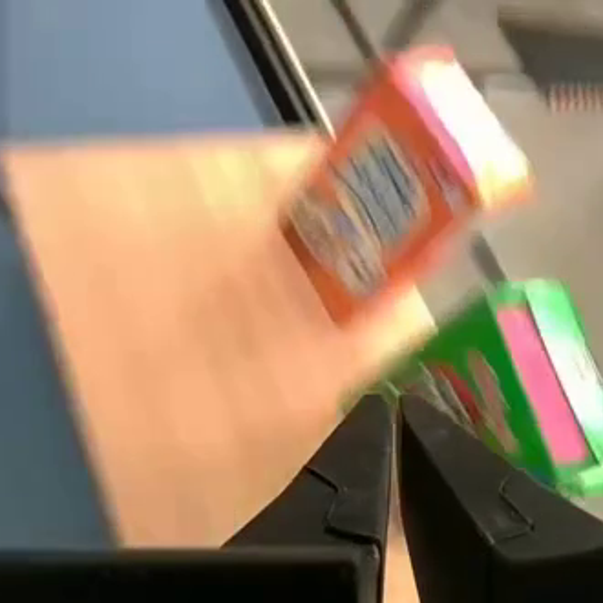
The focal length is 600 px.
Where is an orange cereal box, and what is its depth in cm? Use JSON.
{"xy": [421, 165], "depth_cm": 23.9}
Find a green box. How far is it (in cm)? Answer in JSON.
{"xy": [503, 368], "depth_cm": 19.6}
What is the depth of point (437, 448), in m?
0.08
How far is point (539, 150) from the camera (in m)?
2.10
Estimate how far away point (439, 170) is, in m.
0.23
